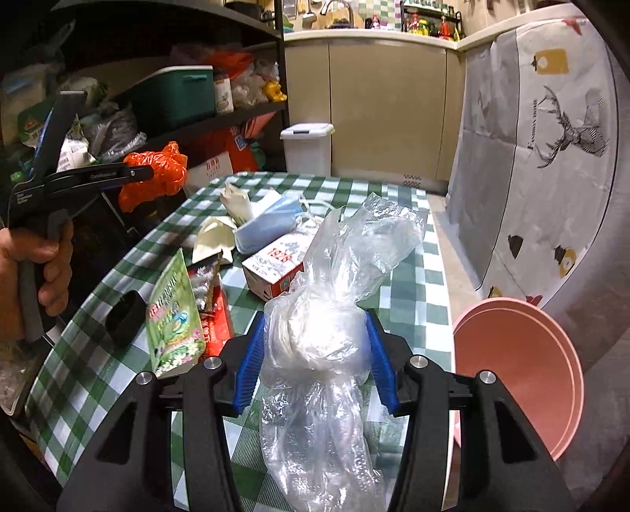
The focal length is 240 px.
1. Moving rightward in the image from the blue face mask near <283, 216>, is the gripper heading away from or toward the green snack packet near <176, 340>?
away from
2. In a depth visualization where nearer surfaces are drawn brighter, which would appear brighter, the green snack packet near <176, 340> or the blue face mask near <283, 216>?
the green snack packet
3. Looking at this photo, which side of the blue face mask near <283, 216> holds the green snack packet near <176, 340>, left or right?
left
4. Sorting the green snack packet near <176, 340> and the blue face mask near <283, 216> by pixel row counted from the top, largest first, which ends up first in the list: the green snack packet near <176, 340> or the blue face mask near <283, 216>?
the green snack packet
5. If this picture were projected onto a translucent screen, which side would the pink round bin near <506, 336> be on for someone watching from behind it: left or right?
left
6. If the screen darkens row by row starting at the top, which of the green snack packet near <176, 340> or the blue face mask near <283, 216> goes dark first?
the blue face mask
